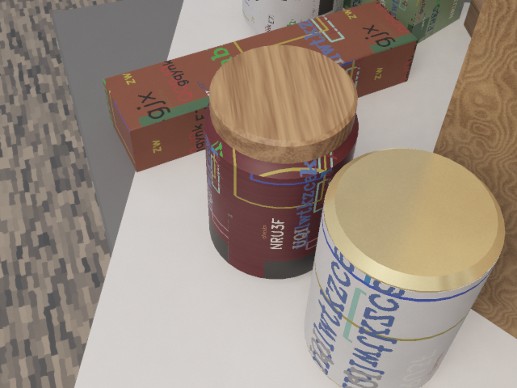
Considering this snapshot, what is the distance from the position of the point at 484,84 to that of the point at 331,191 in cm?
7.7

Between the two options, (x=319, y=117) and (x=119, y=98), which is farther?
(x=119, y=98)

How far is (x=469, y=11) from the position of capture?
52.0cm

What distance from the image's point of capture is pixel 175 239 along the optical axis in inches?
15.48

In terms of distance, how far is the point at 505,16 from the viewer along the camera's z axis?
251mm

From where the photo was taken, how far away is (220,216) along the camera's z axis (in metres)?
0.35

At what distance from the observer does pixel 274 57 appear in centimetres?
32.7

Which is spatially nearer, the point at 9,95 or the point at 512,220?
the point at 512,220

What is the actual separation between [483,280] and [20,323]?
1.13m

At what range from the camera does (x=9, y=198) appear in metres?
1.43

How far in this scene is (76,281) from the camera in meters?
1.30

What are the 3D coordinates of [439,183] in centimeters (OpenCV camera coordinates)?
(7.6, -0.5, 28.1)

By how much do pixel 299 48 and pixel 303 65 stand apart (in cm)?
1.2

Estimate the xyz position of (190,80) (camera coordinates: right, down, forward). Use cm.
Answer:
(-4.3, -7.2, 42.4)

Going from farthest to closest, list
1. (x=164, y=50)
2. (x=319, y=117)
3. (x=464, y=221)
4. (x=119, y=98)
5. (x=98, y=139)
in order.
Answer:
(x=164, y=50) → (x=98, y=139) → (x=119, y=98) → (x=319, y=117) → (x=464, y=221)

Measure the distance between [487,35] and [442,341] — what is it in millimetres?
131

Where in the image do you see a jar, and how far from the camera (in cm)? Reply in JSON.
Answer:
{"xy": [275, 155], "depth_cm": 29.7}

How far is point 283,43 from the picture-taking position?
450 mm
